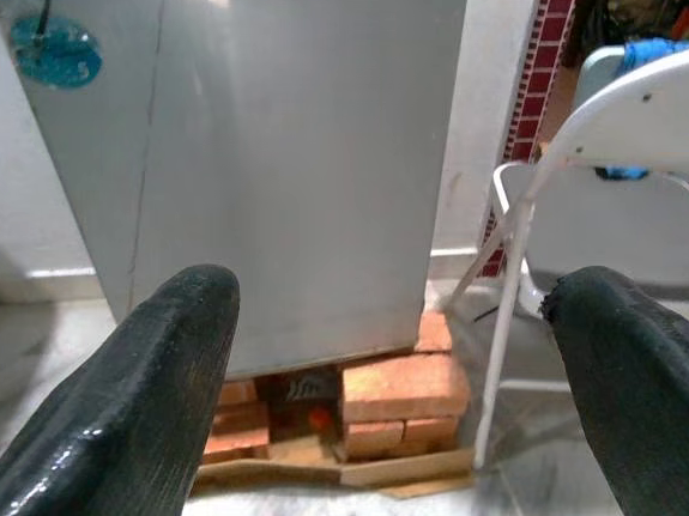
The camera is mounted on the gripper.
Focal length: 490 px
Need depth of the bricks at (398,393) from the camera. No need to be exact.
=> 787 mm
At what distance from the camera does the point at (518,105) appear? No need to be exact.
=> 995 mm
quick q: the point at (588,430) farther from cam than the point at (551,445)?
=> no
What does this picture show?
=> A large grey metal panel or appliance is propped up on orange-red bricks on a tiled floor, with a white-framed folding chair to its right and two dark gripper fingers in the foreground.
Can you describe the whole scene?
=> This is an indoor space with a shiny, pale floor and a light-coloured wall, where a big grey boxy object takes up the middle of the view and is raised off the floor. A white-framed folding chair is on the right, near a strip of dark red tiles and some blue material. Two dark, rounded gripper fingers reach in from the lower left and right.
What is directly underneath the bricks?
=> A flat piece of cardboard
